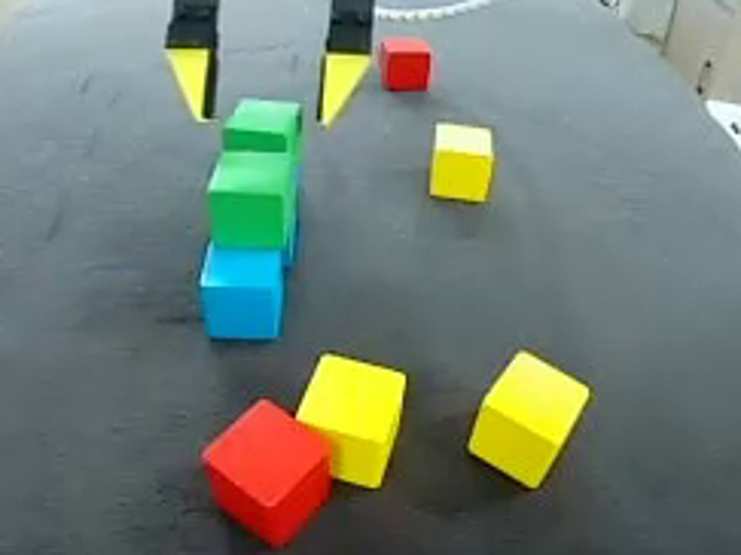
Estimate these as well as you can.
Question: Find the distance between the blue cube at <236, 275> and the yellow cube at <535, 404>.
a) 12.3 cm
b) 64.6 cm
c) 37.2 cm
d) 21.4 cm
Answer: a

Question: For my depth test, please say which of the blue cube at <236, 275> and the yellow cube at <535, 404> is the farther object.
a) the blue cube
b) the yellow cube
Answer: a

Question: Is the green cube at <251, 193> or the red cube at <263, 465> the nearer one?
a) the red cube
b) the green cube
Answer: a

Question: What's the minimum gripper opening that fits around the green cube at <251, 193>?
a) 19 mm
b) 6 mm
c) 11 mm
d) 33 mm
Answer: d

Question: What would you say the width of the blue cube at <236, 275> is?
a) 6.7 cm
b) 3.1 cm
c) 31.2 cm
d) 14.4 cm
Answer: b

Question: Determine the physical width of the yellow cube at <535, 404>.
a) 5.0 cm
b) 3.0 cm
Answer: b

